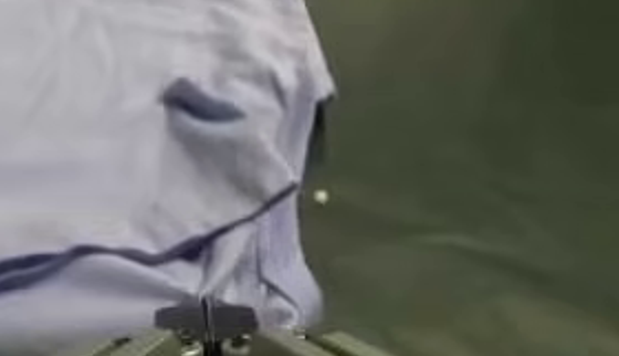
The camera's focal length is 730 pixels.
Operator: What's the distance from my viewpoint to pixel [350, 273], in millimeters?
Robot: about 294 mm
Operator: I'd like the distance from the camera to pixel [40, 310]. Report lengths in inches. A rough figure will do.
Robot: about 10 in
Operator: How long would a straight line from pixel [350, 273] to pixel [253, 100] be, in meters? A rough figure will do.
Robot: about 0.09 m
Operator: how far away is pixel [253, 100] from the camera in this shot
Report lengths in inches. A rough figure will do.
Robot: about 13 in
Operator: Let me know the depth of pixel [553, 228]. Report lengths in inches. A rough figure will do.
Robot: about 13 in
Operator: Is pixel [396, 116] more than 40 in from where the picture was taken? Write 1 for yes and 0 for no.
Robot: 0
